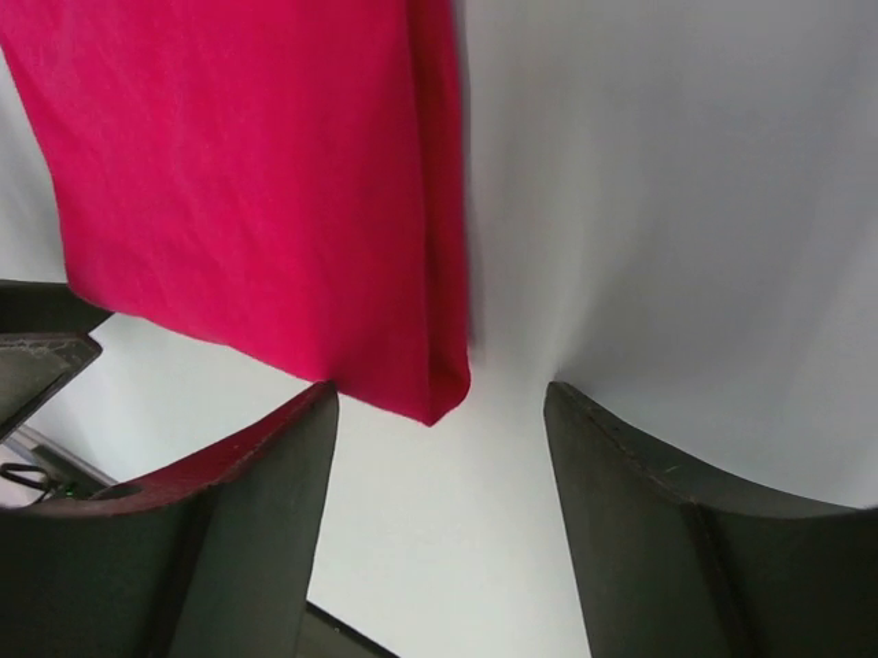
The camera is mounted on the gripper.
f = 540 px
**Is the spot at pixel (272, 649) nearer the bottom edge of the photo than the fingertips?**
yes

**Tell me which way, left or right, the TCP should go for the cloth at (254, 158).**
left

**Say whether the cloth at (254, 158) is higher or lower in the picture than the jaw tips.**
higher

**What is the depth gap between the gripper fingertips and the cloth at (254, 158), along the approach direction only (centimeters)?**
around 3.9 cm

